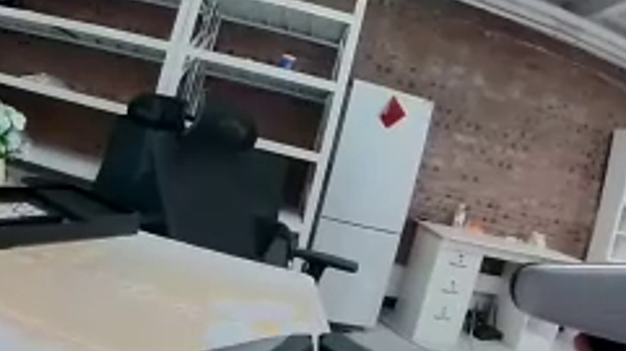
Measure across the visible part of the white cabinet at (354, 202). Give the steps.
Physical size: about 52.4 cm
Endpoints: (324, 194), (406, 217)
Size in the image = sqrt((406 - 324)^2 + (217 - 194)^2) = 85 px
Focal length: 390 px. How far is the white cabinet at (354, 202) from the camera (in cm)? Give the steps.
Distance = focal length * physical size / size in the image = 390 * 52.4 / 85 = 240.4 cm
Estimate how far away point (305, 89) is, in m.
2.512
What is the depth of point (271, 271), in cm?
74.8
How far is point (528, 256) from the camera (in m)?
2.401
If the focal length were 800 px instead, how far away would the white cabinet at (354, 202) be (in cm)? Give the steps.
Distance = focal length * physical size / size in the image = 800 * 52.4 / 85 = 493.2 cm
